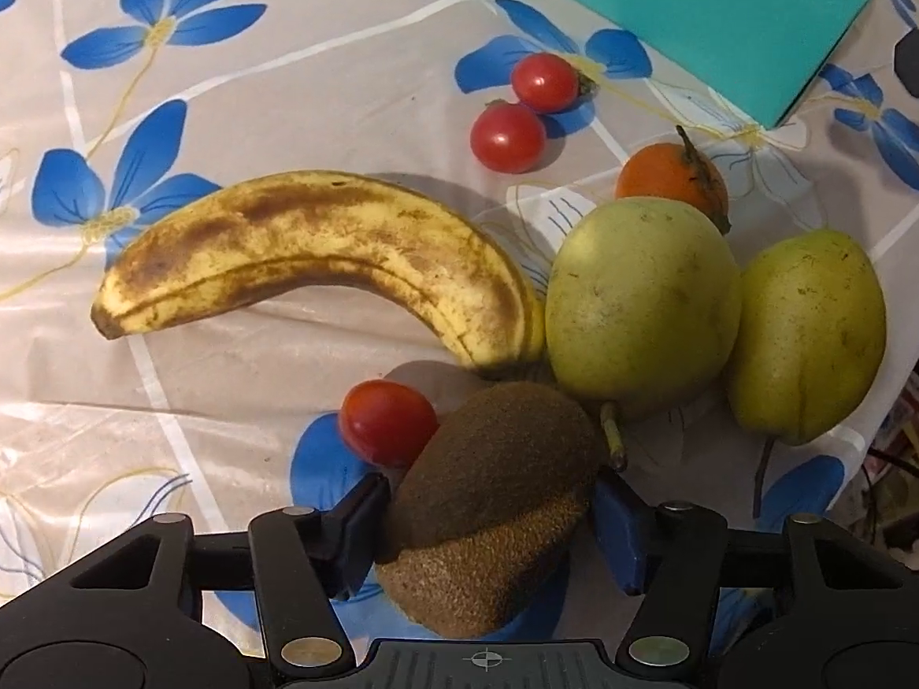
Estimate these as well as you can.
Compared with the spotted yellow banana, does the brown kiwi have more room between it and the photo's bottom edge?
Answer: No
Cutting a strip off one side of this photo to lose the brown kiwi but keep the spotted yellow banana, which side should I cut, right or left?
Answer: Right
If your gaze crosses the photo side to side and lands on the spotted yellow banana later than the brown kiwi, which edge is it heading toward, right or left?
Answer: Left
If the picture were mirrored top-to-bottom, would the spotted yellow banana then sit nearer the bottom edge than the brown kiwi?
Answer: Yes
